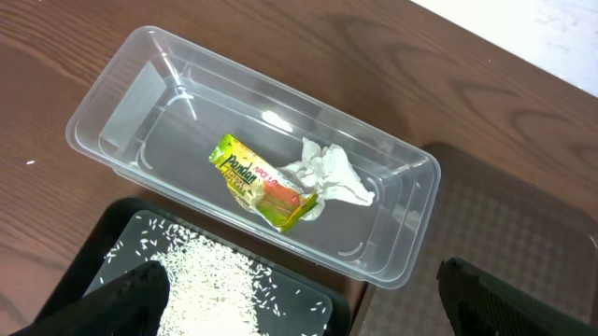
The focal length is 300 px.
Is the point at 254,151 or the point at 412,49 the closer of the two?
the point at 254,151

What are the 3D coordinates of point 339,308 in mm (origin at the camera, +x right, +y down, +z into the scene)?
(43, 158, 341)

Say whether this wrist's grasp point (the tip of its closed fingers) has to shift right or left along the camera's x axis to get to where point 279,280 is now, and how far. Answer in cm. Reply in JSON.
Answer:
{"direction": "left", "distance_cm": 2.3}

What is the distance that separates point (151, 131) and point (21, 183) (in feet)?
0.49

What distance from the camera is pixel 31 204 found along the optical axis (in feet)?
1.08

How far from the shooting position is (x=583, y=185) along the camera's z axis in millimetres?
431

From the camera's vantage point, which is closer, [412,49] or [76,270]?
[76,270]

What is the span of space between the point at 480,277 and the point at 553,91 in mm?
542

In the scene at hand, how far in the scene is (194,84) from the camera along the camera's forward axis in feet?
1.20

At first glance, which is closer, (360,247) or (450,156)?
(360,247)

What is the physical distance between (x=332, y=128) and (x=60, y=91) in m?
0.33

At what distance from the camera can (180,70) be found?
0.34m

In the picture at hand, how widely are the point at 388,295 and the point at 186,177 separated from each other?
0.27m

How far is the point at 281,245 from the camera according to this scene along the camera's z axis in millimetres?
328

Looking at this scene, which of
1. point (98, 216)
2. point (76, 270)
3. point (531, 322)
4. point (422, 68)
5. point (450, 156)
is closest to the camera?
point (531, 322)

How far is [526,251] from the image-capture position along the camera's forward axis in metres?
0.39

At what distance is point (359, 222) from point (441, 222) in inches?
4.34

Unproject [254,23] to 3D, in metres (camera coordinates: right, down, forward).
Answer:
(-0.066, -0.204, 0.425)

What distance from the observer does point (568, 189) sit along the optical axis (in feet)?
1.40

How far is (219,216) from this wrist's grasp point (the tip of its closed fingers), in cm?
23.3

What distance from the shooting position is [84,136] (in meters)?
0.26

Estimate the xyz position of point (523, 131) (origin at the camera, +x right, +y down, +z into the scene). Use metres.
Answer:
(0.327, -0.055, 0.441)

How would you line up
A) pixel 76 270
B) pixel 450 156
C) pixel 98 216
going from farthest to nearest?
pixel 450 156, pixel 98 216, pixel 76 270

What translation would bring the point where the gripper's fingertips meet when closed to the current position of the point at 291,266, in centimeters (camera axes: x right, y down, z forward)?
(-1.0, 7.9, 25.4)

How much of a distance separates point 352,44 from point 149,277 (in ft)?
1.40

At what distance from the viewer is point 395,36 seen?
1.478 feet

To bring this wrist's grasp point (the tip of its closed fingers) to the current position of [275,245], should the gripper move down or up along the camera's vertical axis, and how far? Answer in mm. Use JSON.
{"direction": "down", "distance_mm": 55}
